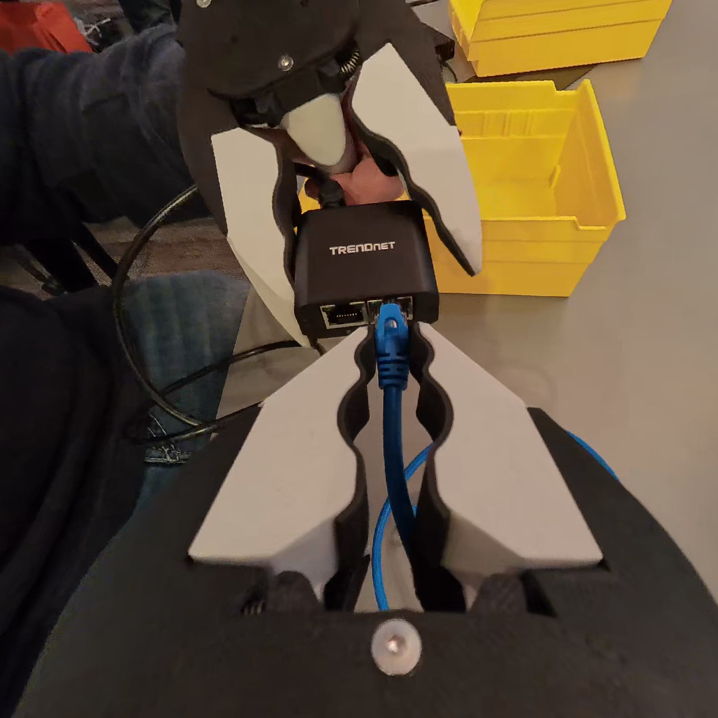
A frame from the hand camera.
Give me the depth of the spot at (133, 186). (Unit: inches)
13 inches

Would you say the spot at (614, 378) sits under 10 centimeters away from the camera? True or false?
false

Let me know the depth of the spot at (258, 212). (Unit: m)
0.17 meters

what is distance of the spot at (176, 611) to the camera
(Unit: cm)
6 centimeters

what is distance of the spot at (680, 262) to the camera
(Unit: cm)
38 centimeters

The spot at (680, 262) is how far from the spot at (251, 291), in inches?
17 inches

